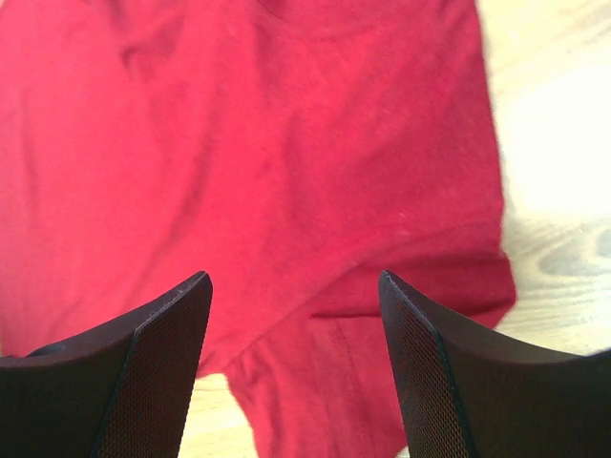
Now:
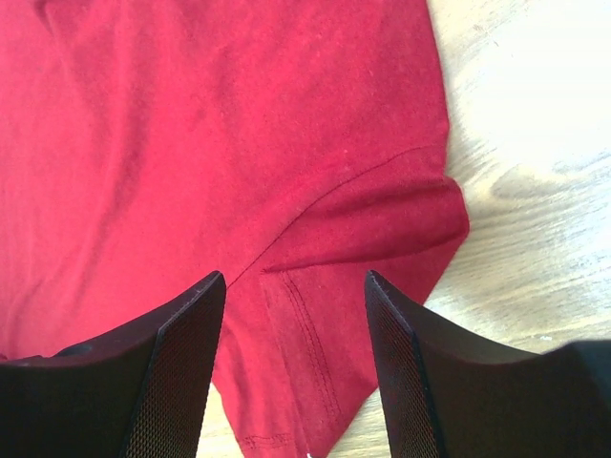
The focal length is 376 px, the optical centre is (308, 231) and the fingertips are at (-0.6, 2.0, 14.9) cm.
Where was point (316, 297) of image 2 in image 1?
[362, 345]
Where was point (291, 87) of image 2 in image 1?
[356, 152]
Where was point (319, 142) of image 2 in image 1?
[378, 204]
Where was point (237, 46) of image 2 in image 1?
[308, 110]
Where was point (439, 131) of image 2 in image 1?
[495, 208]
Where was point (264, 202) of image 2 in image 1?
[319, 252]
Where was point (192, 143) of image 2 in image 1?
[254, 190]
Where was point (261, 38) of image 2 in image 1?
[331, 106]
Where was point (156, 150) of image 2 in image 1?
[216, 192]
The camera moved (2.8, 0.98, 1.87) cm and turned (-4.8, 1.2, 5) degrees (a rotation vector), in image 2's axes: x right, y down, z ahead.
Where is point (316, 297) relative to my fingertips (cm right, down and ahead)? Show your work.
Same point in image 1: (362, 345)
Lens distortion: small
Corrected for the turn = (362, 345) rotated by (4.8, -1.2, -5) degrees = (361, 307)
Disparity in x = 361 - 316 = 45 px
Pixels from centre = 361 - 308 = 53 px
Depth = (focal length * move right - pixels from centre * move ahead) / disparity = (376 * 2.8 - 53 * 1.87) / 45 = (1052.8 - 99.11) / 45 = 953.69 / 45 = 21.2 cm
Right of the camera = (x - centre x) * depth / focal length = (316 - 308) * 21.2 / 376 = 0.5 cm
Down from the camera = (y - centre y) * depth / focal length = (297 - 231) * 21.2 / 376 = 3.7 cm
From the fingertips = (right, down, depth) - fingertips = (0.5, 3.7, 21.2) - (-0.6, 2.0, 14.9) = (1.1, 1.7, 6.3) cm
Is that point where the fingertips would close? no
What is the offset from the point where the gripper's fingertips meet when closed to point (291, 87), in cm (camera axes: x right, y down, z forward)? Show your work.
Same point in image 1: (356, 152)
Lens distortion: small
Corrected for the turn = (356, 152) rotated by (4.8, -1.2, -5) degrees = (340, 115)
Disparity in x = 340 - 291 = 49 px
Pixels from centre = 340 - 308 = 32 px
Depth = (focal length * move right - pixels from centre * move ahead) / disparity = (376 * 2.8 - 32 * 1.87) / 49 = (1052.8 - 59.84) / 49 = 992.96 / 49 = 20.3 cm
Right of the camera = (x - centre x) * depth / focal length = (291 - 308) * 20.3 / 376 = -0.9 cm
Down from the camera = (y - centre y) * depth / focal length = (87 - 231) * 20.3 / 376 = -7.8 cm
From the fingertips = (right, down, depth) - fingertips = (-0.9, -7.8, 20.3) - (-0.6, 2.0, 14.9) = (-0.3, -9.8, 5.4) cm
Is that point where the fingertips would close? no
